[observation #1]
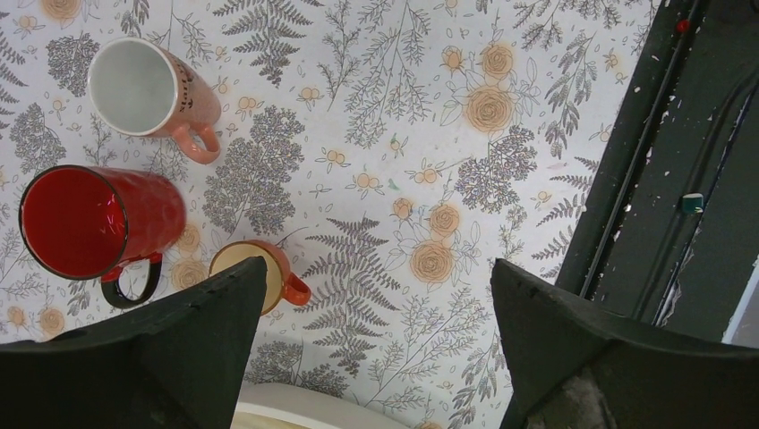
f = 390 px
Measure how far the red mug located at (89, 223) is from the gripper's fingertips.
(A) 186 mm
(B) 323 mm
(B)

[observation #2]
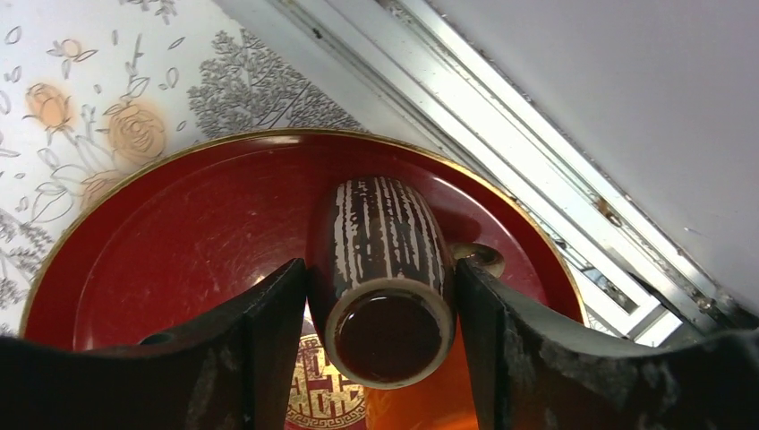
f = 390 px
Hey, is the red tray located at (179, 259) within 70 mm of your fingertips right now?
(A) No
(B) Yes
(A)

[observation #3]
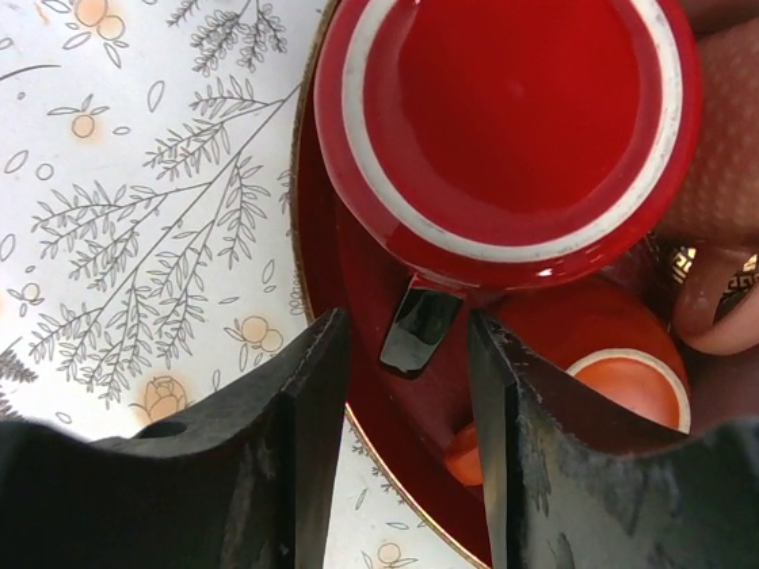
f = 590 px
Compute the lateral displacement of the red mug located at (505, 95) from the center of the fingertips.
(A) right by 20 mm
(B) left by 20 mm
(A)

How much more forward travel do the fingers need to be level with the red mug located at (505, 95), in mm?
19 mm

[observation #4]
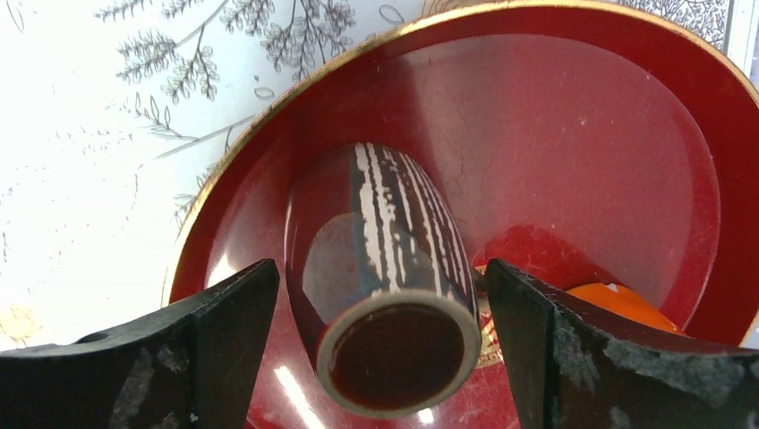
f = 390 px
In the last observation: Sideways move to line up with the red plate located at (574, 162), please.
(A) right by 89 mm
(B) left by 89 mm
(A)

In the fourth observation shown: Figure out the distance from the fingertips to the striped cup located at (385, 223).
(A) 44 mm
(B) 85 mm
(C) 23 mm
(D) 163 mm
(A)

